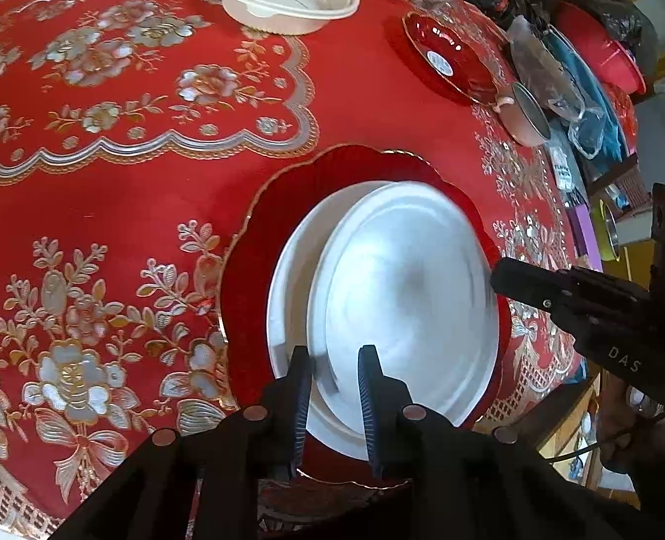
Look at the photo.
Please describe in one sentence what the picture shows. A black gripper is positioned over white round dishes resting on a scalloped red plate, on a table covered with a red floral tablecloth, with assorted household items at the upper right.
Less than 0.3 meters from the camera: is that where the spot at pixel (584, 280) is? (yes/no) Yes
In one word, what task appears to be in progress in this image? Stacking
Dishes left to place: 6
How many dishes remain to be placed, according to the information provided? There are 6 dishes left to place.
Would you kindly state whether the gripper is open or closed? It is partly open.
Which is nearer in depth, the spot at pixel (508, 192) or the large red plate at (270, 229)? The large red plate at (270, 229)
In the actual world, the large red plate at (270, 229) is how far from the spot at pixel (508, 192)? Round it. Roughly 0.31 meters
